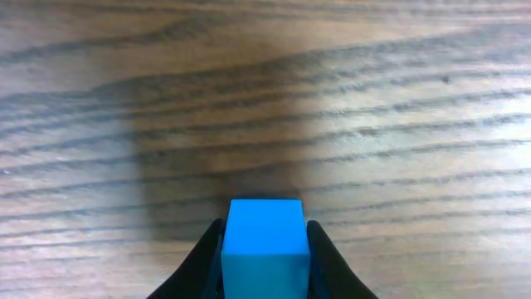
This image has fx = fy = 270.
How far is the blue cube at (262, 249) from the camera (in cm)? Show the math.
Real span ~ 2.4 cm
Edge pixels: (222, 249), (309, 249)
Span in the image = 309 - 222 = 87 px
Depth = focal length * real span / span in the image = 270 * 2.4 / 87 = 7.4 cm
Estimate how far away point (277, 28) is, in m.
0.074
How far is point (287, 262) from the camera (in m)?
0.074
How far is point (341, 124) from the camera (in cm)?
8.7
